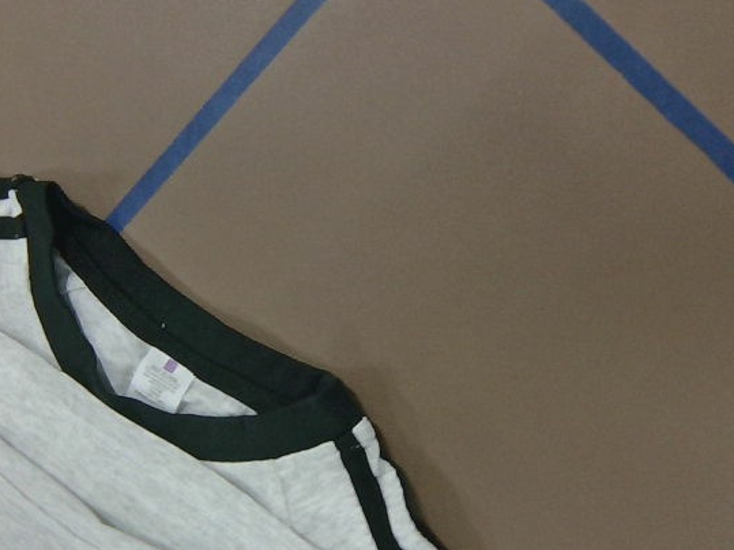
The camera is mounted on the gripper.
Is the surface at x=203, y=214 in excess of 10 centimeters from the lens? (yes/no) Yes.
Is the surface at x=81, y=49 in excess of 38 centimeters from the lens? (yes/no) No.
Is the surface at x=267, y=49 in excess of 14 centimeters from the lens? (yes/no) Yes.
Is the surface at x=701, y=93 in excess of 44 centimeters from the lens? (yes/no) No.
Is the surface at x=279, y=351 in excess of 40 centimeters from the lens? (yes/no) No.
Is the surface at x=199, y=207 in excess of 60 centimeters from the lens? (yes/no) No.
